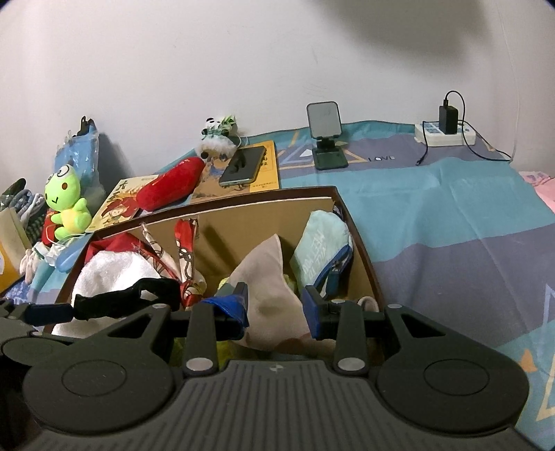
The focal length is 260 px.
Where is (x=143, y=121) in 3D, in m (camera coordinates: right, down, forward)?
(-0.378, -0.294, 0.605)

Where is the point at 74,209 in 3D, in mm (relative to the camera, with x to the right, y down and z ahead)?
(-506, -45, 488)

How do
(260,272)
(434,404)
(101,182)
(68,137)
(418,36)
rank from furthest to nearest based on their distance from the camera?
(101,182) → (68,137) → (418,36) → (260,272) → (434,404)

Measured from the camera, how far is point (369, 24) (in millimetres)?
438

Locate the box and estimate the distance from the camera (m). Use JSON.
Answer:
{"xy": [358, 244], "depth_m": 0.202}

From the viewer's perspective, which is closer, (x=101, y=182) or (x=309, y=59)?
(x=309, y=59)

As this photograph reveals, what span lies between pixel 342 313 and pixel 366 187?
15.32 inches

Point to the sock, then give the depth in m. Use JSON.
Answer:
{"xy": [267, 288], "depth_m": 0.209}

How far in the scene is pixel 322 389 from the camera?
48 mm

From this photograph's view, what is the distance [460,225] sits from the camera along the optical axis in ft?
1.078

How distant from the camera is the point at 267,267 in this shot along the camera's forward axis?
234mm

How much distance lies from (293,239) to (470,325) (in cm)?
23.7

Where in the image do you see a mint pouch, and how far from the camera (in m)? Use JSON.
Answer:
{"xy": [323, 243], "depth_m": 0.257}

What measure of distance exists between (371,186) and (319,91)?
295 millimetres

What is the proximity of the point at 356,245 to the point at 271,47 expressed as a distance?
0.523 meters

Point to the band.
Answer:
[128, 298]

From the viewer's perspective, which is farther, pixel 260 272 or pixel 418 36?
pixel 418 36

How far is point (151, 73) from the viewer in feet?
1.705

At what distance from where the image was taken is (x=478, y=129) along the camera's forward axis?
0.569 meters

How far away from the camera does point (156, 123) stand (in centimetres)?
61.3

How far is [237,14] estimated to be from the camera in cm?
43.6
